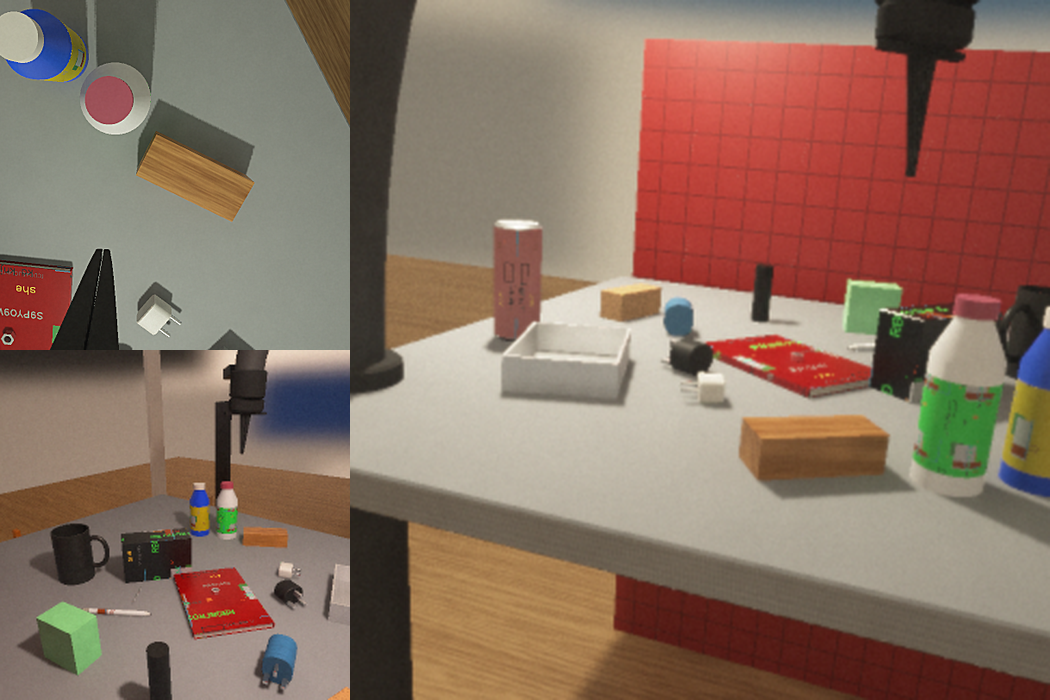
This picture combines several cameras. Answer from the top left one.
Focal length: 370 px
pointing at the plug at pixel x=155, y=316: required horizontal and vertical move

right by 3.8cm and down by 16.5cm

Along the gripper's forward direction, how far do the fingertips have left to the bottle at pixel x=114, y=98?

8.0cm

In its own camera frame, must the tool tip rise or drop to point straight at the book?

down

Gripper aimed at the bottle at pixel x=114, y=98, within 3cm? Answer yes or no.

no

If I wanted my jaws lined up with the book, how far would I slide sideways?

left by 11.8cm

Can you tell me how I should move the hand, sideways, vertically and forward or back, to get to the nut?

left by 12.6cm, down by 20.9cm and forward by 20.6cm

